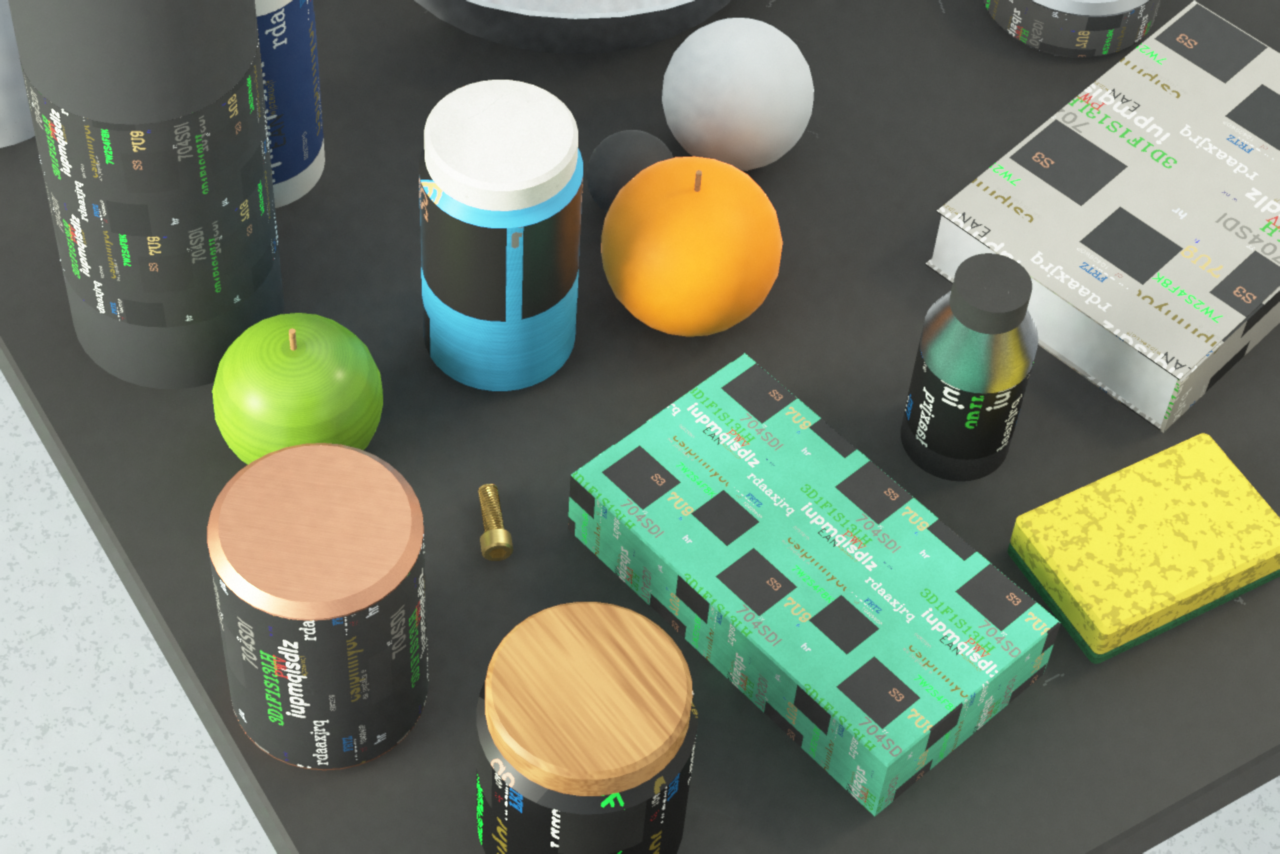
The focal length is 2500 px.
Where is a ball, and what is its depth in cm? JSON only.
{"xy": [738, 93], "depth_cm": 106.8}
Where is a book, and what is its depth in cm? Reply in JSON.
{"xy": [1145, 216], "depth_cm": 106.7}
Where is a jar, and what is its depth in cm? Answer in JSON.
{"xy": [500, 234], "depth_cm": 95.2}
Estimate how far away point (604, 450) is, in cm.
102.0
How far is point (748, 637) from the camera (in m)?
0.924
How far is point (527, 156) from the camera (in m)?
0.945
